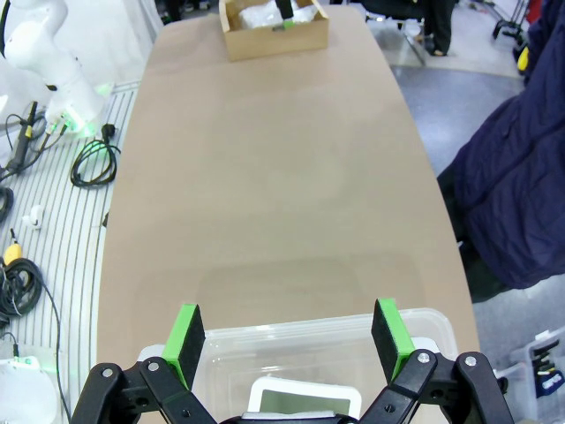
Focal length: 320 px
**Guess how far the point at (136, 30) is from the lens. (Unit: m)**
about 1.594 m

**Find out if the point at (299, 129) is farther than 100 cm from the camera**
no

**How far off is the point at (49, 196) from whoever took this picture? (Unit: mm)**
about 718 mm

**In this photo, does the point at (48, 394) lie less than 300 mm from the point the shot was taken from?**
no

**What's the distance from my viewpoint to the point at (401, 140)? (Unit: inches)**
about 22.6 in

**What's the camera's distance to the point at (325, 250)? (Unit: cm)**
about 48.6 cm

